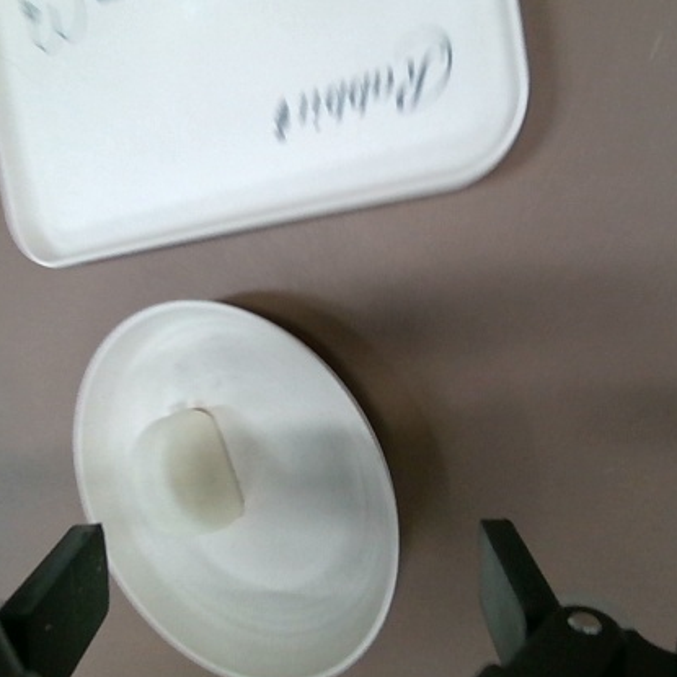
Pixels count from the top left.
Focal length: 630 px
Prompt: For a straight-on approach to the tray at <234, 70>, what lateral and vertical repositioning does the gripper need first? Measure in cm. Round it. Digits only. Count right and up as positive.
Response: (-4, +15)

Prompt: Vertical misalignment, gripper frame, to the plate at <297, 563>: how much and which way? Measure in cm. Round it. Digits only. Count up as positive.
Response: -9

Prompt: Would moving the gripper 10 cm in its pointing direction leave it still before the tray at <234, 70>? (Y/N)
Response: Y

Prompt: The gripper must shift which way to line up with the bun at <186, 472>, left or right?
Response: left

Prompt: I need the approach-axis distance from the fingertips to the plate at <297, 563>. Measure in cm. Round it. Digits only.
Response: 15

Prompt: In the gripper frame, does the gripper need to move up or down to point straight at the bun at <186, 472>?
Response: down

